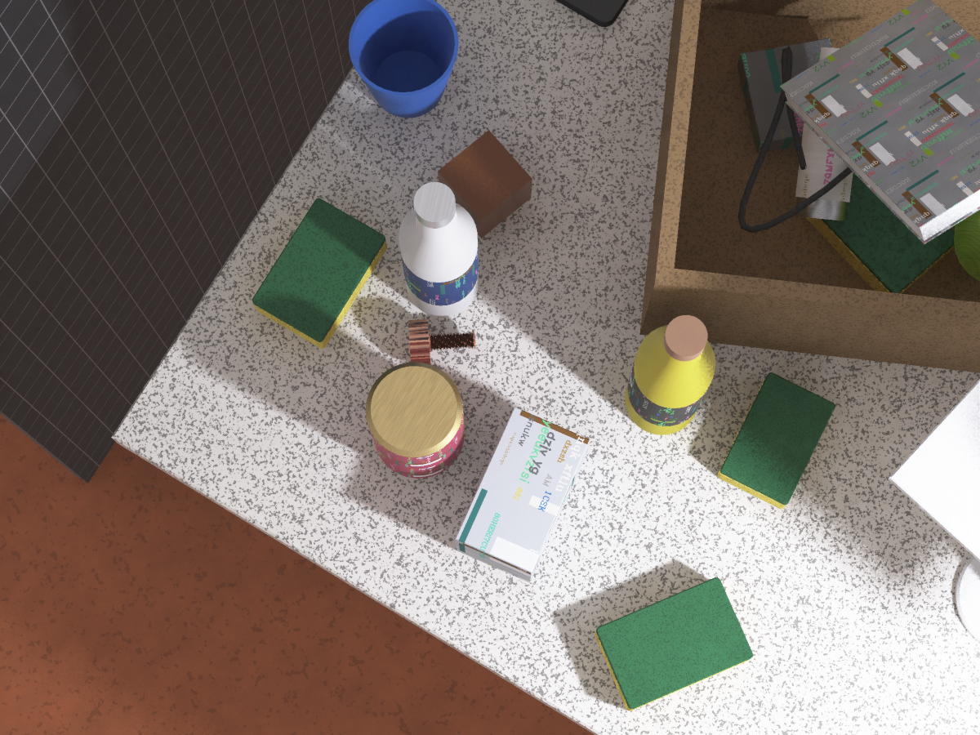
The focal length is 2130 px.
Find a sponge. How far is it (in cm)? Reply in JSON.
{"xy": [320, 273], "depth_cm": 172.0}
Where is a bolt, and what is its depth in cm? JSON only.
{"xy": [431, 342], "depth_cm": 171.5}
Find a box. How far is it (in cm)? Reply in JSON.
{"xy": [522, 494], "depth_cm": 163.9}
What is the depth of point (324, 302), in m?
1.715
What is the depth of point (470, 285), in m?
1.689
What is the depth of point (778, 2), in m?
1.764
